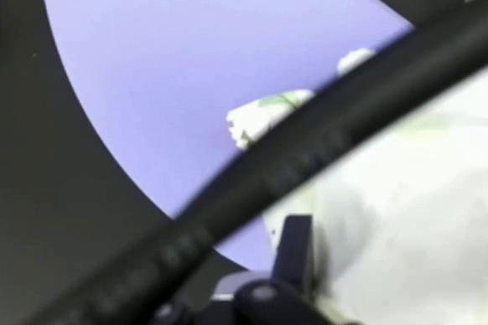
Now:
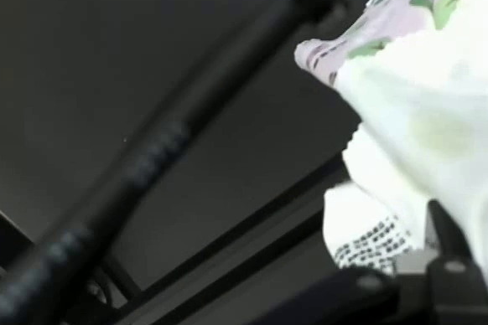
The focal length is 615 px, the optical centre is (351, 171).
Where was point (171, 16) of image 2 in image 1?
out of view
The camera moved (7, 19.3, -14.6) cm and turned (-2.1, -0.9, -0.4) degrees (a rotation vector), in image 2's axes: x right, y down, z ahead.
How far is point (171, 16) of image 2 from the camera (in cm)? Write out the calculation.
Match in image 1: out of view, so can't triangulate
Depth: about 43.4 cm
